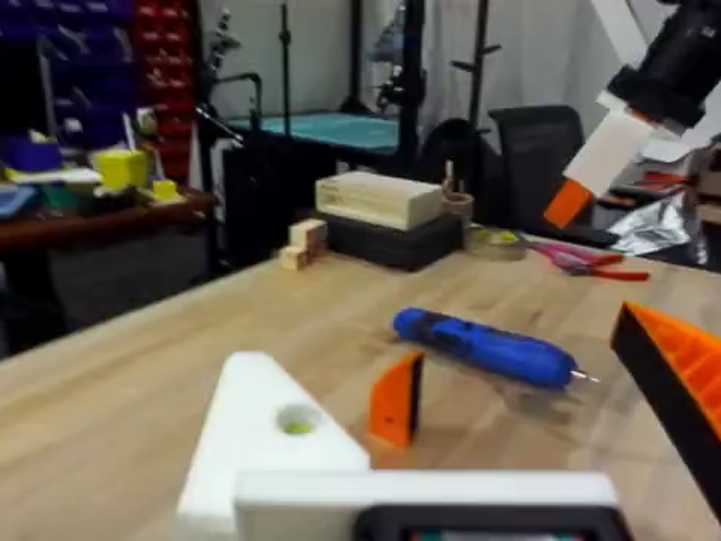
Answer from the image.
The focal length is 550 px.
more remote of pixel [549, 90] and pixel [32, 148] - pixel [549, 90]
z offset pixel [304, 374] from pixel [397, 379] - 12 centimetres
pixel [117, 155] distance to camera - 157 centimetres
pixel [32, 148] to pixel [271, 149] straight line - 84 centimetres
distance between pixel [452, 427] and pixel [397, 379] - 9 centimetres
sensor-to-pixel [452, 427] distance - 50 centimetres
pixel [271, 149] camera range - 225 centimetres
